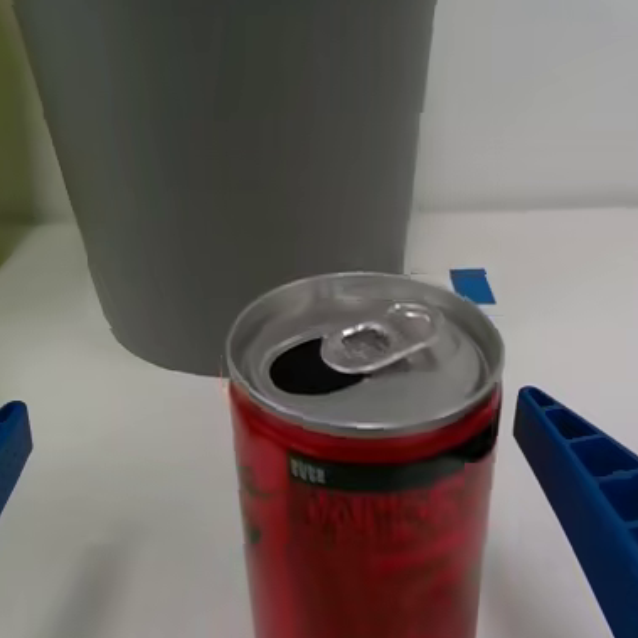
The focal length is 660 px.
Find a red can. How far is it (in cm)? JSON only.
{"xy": [366, 507], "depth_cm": 11.0}
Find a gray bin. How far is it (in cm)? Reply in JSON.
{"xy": [233, 19], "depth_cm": 21.8}
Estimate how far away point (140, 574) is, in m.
0.201
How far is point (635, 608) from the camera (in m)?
0.097
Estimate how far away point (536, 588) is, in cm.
19.1
